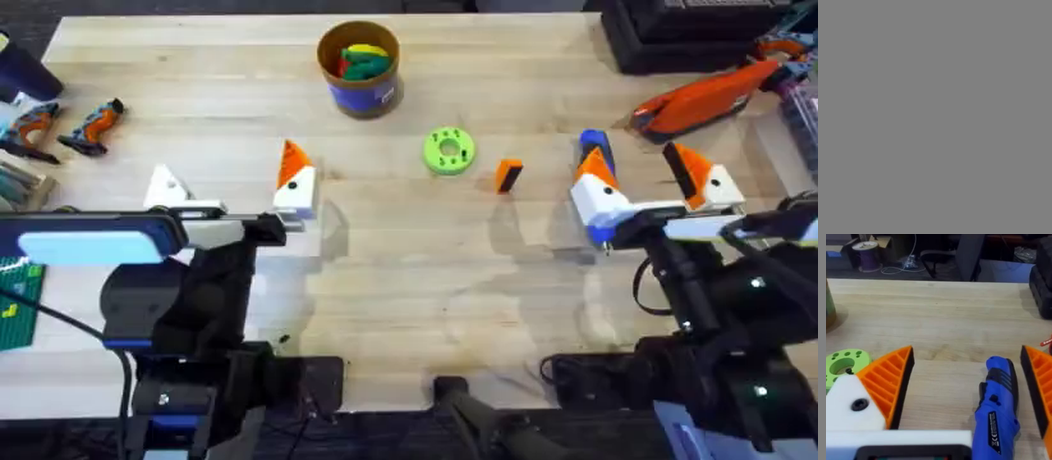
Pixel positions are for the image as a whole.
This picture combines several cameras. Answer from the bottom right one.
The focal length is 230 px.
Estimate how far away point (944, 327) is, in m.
0.480
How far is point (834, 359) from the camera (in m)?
0.381
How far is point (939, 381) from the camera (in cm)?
37.0
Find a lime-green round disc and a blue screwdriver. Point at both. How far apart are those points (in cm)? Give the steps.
Lime-green round disc: at (838, 367), depth: about 38.6 cm
Blue screwdriver: at (994, 410), depth: about 28.1 cm
Gap across the image: about 25.2 cm
Depth gap = 38.6 - 28.1 = 10.5 cm
Total distance = sqrt(gap across the image^2 + depth gap^2) = sqrt(25.2^2 + 10.5^2) = 27.3 cm
